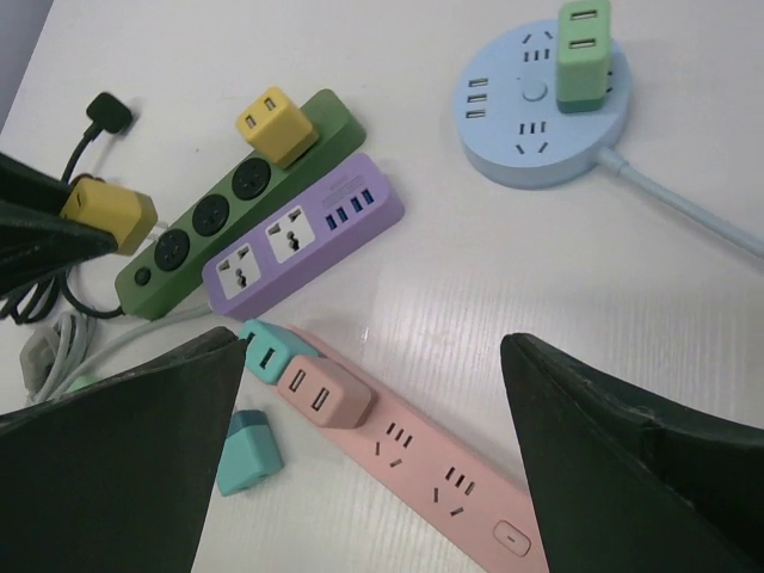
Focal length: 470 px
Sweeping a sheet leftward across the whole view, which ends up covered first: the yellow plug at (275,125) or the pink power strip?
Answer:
the pink power strip
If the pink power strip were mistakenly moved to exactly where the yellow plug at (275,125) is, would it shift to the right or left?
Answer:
left
